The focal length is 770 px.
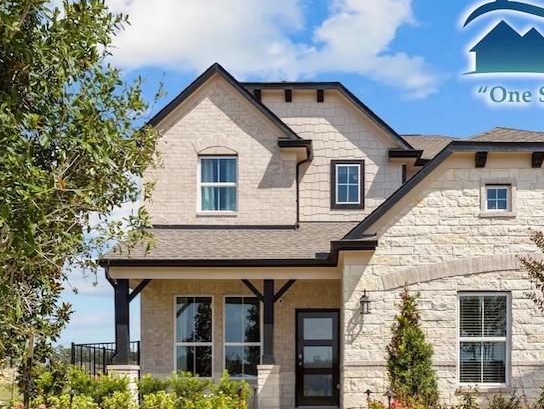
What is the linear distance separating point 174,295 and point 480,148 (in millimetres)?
7736

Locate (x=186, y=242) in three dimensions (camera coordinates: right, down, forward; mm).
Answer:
(-1929, 855, 17576)

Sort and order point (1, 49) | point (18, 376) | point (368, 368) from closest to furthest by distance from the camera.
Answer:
1. point (1, 49)
2. point (18, 376)
3. point (368, 368)

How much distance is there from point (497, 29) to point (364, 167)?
18.4 feet

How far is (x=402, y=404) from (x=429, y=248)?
10.3ft

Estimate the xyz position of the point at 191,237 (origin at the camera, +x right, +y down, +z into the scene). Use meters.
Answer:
(-1.86, 0.76, 17.98)

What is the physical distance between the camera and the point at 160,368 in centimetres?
1768

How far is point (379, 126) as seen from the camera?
1941cm

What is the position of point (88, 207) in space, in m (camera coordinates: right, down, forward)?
(-1.94, 0.03, 8.29)

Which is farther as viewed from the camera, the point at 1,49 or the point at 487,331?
the point at 487,331

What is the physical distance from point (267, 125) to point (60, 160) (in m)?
11.0

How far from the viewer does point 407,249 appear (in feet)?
49.1

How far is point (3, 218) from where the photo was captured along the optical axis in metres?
7.10

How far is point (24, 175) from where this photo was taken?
287 inches

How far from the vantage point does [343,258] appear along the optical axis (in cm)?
1515

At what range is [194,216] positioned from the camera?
61.2 ft

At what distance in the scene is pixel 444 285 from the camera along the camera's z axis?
49.0 ft

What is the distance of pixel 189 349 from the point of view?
1786cm

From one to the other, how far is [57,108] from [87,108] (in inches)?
12.6

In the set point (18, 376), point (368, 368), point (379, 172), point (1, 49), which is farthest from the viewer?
point (379, 172)

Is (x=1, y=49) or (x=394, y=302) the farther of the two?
(x=394, y=302)

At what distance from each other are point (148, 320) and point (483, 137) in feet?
28.0

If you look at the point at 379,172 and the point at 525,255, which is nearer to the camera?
the point at 525,255
